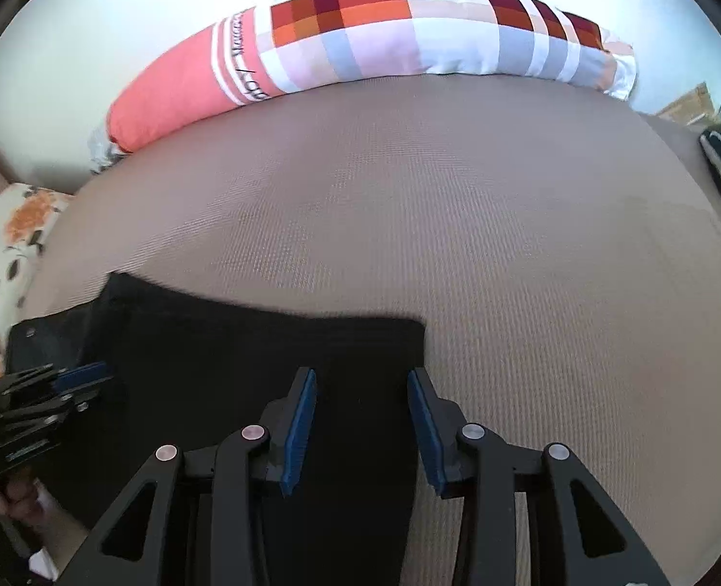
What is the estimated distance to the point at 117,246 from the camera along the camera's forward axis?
0.264 metres

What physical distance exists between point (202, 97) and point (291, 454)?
18.70 inches

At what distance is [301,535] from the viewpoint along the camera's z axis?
4.59 inches

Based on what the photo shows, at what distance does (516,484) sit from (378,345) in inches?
3.86

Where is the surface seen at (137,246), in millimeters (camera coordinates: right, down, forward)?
(-239, -51, 251)

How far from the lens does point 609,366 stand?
12.4 cm

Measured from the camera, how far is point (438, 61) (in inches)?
11.20

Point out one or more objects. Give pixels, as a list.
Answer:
- taupe woven mesh-textured cover (458,222)

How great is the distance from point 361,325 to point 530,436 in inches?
4.27

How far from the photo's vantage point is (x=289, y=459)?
7.3 centimetres

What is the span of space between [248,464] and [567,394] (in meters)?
0.153

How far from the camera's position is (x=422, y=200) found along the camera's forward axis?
7.99 inches

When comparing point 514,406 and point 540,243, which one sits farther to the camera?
point 540,243

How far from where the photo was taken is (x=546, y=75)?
0.274 m

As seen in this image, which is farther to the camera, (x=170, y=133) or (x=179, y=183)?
(x=170, y=133)

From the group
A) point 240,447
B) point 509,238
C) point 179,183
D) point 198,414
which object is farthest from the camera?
point 179,183

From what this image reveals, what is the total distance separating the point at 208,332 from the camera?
0.178m

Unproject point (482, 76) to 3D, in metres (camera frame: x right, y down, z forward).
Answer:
(0.166, -0.297, 0.301)
